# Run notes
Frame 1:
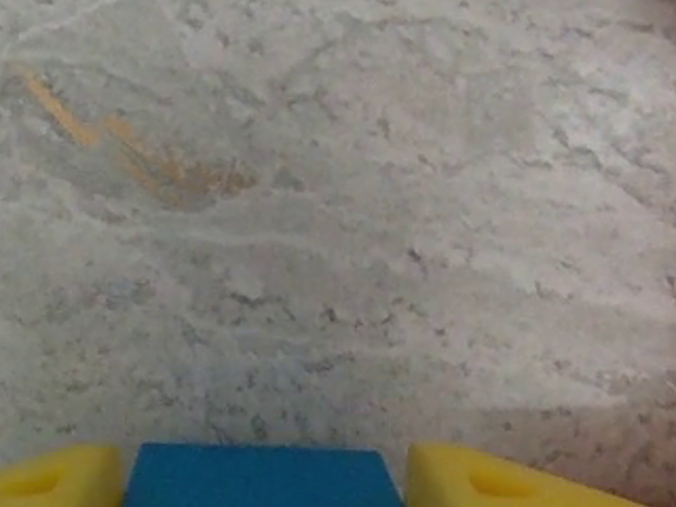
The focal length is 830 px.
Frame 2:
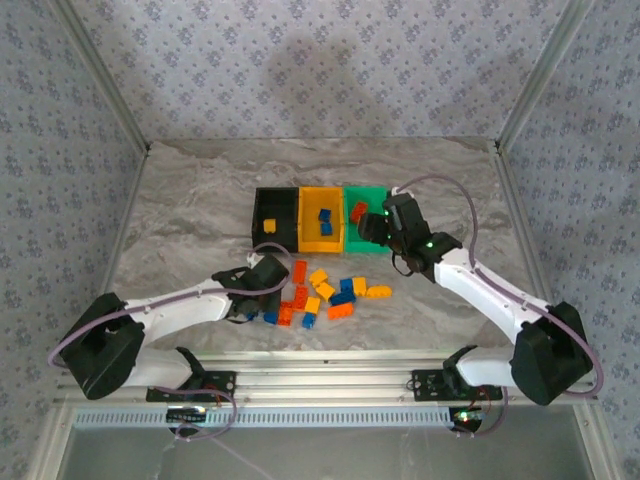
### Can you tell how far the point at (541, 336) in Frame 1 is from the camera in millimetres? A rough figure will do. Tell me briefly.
Depth: 119 mm.

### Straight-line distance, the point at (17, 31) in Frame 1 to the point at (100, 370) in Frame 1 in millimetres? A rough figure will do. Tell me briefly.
roughly 47 mm

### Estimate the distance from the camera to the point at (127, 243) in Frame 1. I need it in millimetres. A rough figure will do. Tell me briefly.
I'd estimate 110 mm.

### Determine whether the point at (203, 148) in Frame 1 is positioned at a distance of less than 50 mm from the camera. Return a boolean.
False

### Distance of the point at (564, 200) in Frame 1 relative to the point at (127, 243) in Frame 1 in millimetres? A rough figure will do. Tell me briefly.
It's about 60 mm.

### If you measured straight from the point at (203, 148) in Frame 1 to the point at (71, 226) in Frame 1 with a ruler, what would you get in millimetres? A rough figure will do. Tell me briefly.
approx 21 mm

